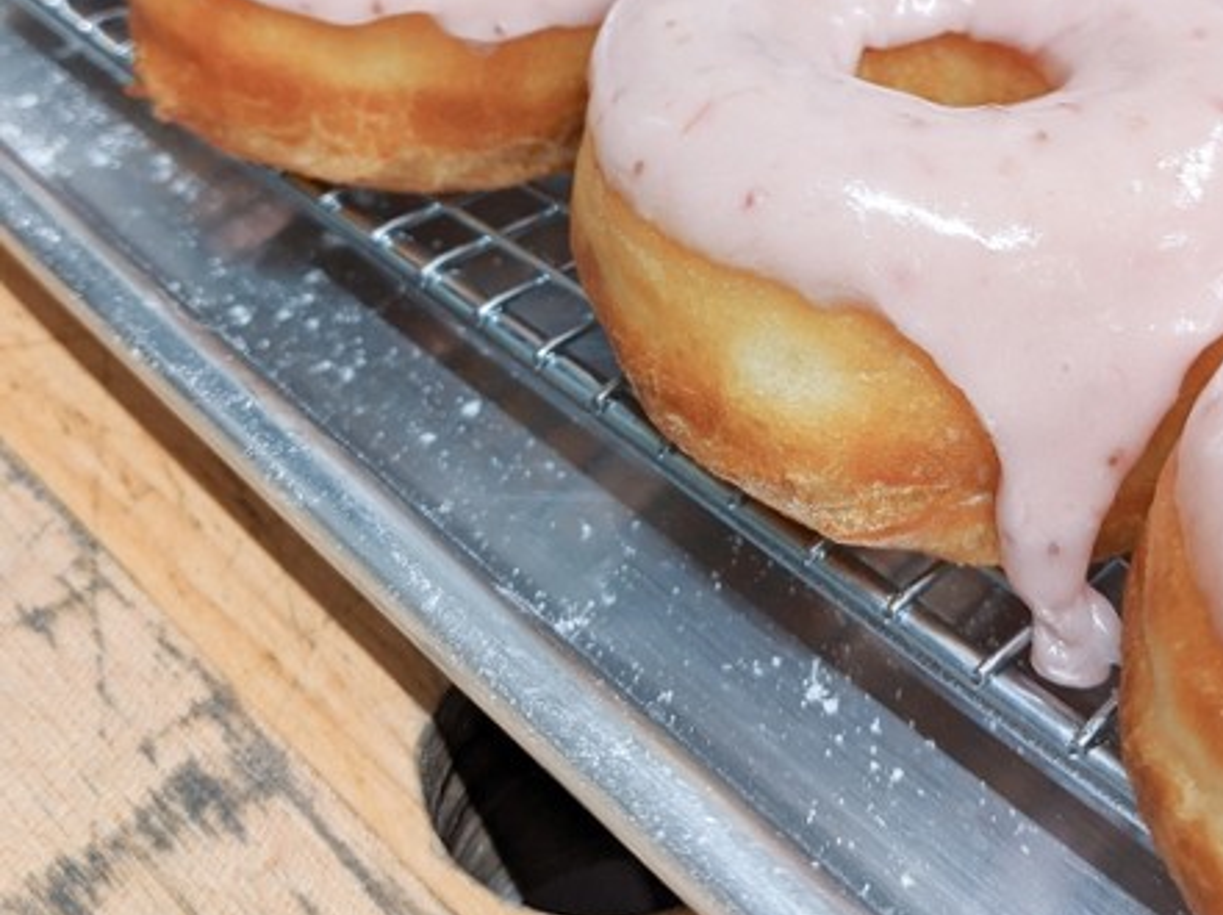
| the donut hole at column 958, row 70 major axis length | 1.1 inches. |
